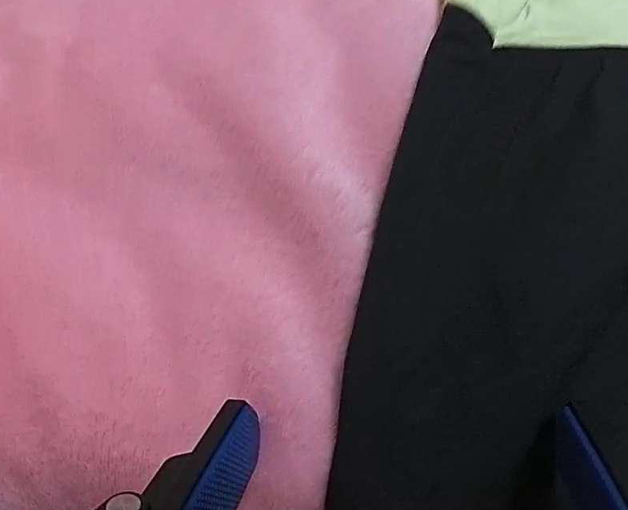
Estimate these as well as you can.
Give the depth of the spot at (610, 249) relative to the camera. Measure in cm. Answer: 13.2 centimeters
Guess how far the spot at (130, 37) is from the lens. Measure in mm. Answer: 180 millimeters
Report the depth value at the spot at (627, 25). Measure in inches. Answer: 6.8 inches
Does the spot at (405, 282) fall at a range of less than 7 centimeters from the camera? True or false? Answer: False
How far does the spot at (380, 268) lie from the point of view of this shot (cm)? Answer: 13.2 centimeters
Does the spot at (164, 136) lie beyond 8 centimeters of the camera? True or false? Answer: True
